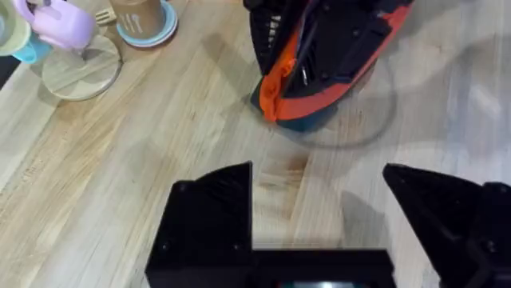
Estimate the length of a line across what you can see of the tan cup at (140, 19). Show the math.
Real size ≈ 5.6 cm
Opposite edges: (117, 19), (164, 19)
Size in the image = 164 - 117 = 47 px
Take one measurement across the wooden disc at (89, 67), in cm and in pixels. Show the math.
Real size ≈ 9.8 cm
Opposite edges: (45, 84), (119, 57)
Size in the image = √((119 - 45)² + (84 - 57)²) = 79 px
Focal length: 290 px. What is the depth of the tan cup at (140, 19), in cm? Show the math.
Depth = focal length × real size / size in the image = 290 × 5.6 / 47 = 34.6 cm
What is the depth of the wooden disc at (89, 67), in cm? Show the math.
Depth = focal length × real size / size in the image = 290 × 9.8 / 79 = 36.0 cm
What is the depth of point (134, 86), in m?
0.374
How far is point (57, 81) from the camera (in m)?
0.371
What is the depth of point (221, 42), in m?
0.392
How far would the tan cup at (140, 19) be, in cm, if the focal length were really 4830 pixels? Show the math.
Depth = focal length × real size / size in the image = 4830 × 5.6 / 47 = 575.5 cm
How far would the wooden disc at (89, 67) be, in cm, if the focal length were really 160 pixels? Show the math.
Depth = focal length × real size / size in the image = 160 × 9.8 / 79 = 19.8 cm
